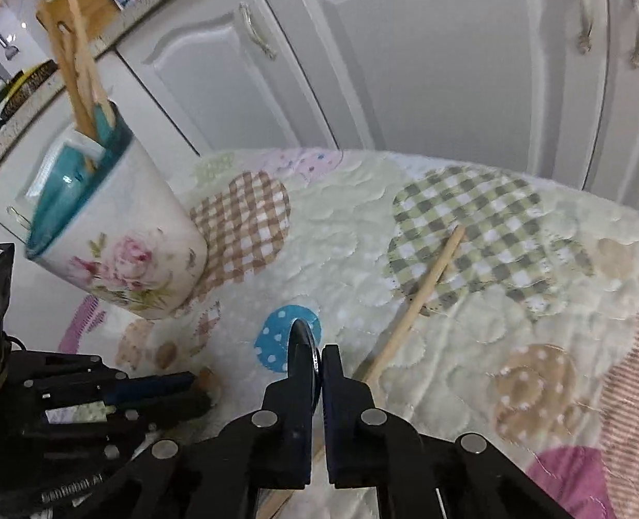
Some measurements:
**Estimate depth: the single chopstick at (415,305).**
16.0 cm.

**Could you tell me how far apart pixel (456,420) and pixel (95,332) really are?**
31.6 cm.

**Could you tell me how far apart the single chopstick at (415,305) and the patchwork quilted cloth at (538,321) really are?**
6.7 cm.

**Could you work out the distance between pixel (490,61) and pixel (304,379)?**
40.9 cm.

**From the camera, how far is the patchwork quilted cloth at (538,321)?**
13.0 cm.

